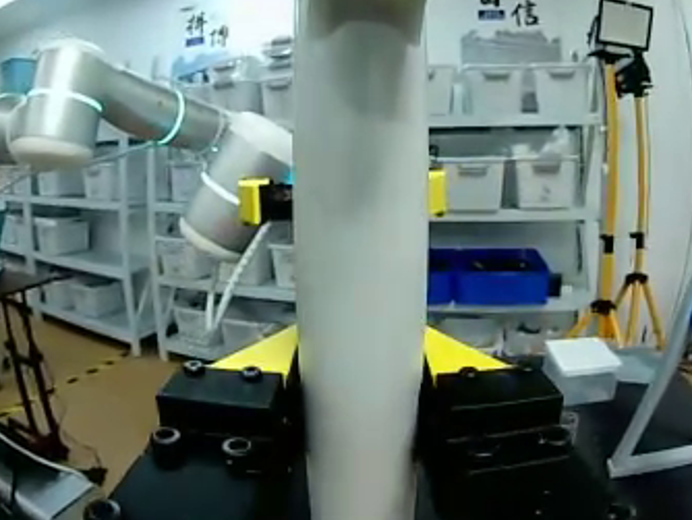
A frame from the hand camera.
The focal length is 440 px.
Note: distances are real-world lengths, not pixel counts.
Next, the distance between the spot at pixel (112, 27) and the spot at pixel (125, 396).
Just about 2.78 metres.

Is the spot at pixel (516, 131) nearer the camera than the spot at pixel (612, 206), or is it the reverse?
That would be the spot at pixel (612, 206).

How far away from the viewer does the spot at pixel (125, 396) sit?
Maybe 2.00 metres.

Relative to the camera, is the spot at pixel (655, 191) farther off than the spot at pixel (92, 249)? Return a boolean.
false

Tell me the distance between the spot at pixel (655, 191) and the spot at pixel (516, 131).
Somewhere around 0.95 metres.

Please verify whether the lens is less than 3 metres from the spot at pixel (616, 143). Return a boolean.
true

